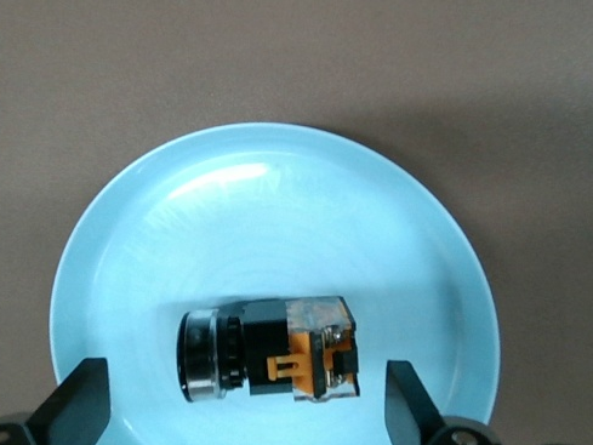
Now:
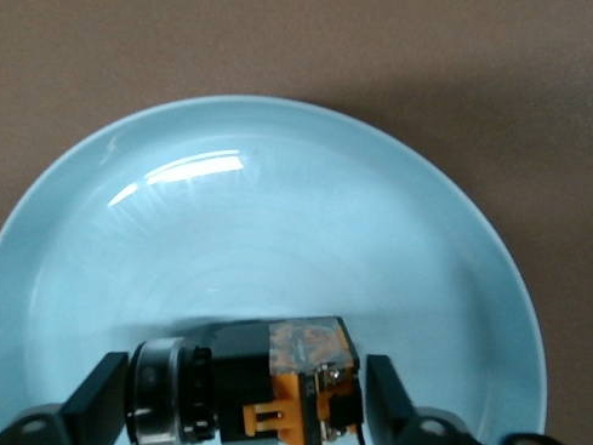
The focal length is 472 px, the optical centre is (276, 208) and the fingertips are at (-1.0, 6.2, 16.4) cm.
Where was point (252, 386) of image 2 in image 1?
[274, 343]
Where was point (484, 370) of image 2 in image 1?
[454, 338]
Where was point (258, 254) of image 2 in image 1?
[277, 245]
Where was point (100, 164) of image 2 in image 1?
[152, 174]
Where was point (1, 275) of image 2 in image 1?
[73, 261]
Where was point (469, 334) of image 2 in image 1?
[443, 310]
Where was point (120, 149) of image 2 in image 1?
[168, 163]
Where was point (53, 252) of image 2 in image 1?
[113, 243]
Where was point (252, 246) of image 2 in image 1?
[273, 239]
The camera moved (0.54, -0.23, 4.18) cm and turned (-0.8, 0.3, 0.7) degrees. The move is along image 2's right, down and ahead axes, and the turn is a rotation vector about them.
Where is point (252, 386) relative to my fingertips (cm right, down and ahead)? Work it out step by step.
In image 1: (274, 343)
Lens distortion: small
Without the rotation = (274, 343) rotated by (0.8, -0.3, -0.7) degrees = (273, 336)
Disparity in y = 336 - 386 = -50 px
Pixels from centre = 336 - 208 = 128 px
Depth = (focal length · move down - pixels from centre · move ahead) / disparity = (472 · (-0.23) - 128 · 4.18) / (-50) = (-108.56 - 535.04) / (-50) = -643.6 / (-50) = 12.9 cm
Right of the camera = (x - centre x) · depth / focal length = (252 - 276) · 12.9 / 472 = -0.7 cm
Down from the camera = (y - centre y) · depth / focal length = (386 - 208) · 12.9 / 472 = 4.9 cm
Offset = (right, down, depth) - fingertips = (-0.7, 4.9, 12.9) - (-1.0, 6.2, 16.4) = (0.3, -1.3, -3.5) cm
Would closing now pinch that exact spot? maybe
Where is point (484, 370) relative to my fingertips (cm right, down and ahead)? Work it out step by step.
In image 1: (454, 338)
Lens distortion: small
Without the rotation = (454, 338) rotated by (0.8, -0.3, -0.7) degrees = (452, 329)
Disparity in y = 329 - 370 = -41 px
Pixels from centre = 329 - 208 = 121 px
Depth = (focal length · move down - pixels from centre · move ahead) / disparity = (472 · (-0.23) - 121 · 4.18) / (-41) = (-108.56 - 505.78) / (-41) = -614.34 / (-41) = 15.0 cm
Right of the camera = (x - centre x) · depth / focal length = (484 - 276) · 15.0 / 472 = 6.6 cm
Down from the camera = (y - centre y) · depth / focal length = (370 - 208) · 15.0 / 472 = 5.1 cm
Offset = (right, down, depth) - fingertips = (6.6, 5.1, 15.0) - (-1.0, 6.2, 16.4) = (7.6, -1.1, -1.4) cm
Would closing now pinch that exact spot? no
